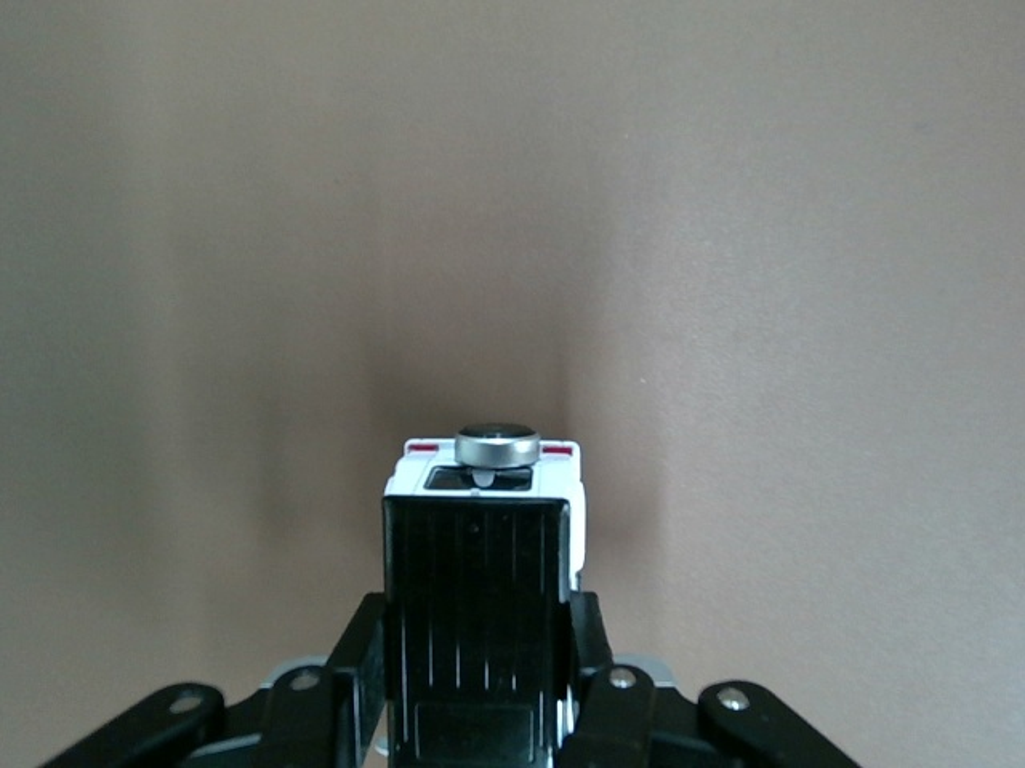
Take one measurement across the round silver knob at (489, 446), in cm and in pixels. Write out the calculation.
Real size ≈ 2.0 cm
Edge pixels: (455, 446), (538, 446)
Size in the image = 538 − 455 = 83 px
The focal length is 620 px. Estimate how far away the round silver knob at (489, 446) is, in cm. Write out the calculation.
Depth = focal length × real size / size in the image = 620 × 2.0 / 83 = 14.9 cm
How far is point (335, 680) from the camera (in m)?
0.118
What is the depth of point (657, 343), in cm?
18.0
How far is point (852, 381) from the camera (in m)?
0.177
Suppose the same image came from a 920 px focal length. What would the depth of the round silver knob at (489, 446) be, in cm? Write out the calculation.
Depth = focal length × real size / size in the image = 920 × 2.0 / 83 = 22.2 cm
